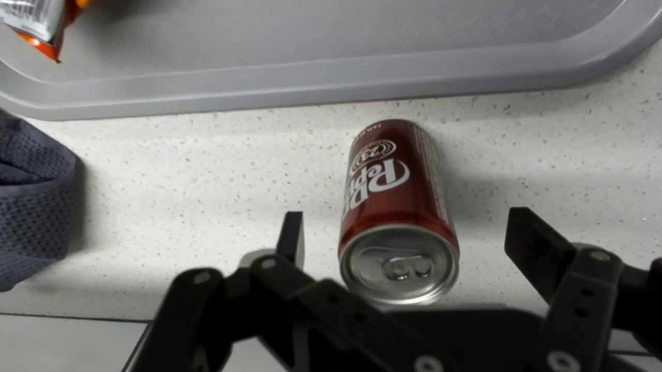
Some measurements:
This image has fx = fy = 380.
**The spot at pixel <151, 48> — depth, in inches? Reply in plain English.**
The camera is 9.0 inches from the spot at pixel <151, 48>.

**Let me know the depth of the spot at pixel <491, 221>. I need it in inches. Reply in plain English.**
Depth: 11.1 inches.

**Distance of the spot at pixel <169, 164> from the lens, in inches? Reply in plain English.**
Maybe 11.1 inches.

**how far away is the spot at pixel <273, 202> from the camera in this shot
I need it in inches. Reply in plain English.**
The depth is 11.5 inches.

**How far is the spot at pixel <273, 202> located from the spot at pixel <169, 164>, in inches? Reply in plain English.**
Straight line: 3.2 inches.

**How far into the scene is the spot at pixel <176, 107>, counting from the camera, in inches? Reply in plain English.**
Depth: 9.2 inches.

**camera to the spot at pixel <515, 270> distance pls
I need it in inches. Reply in plain English.**
Roughly 12.1 inches from the viewpoint.

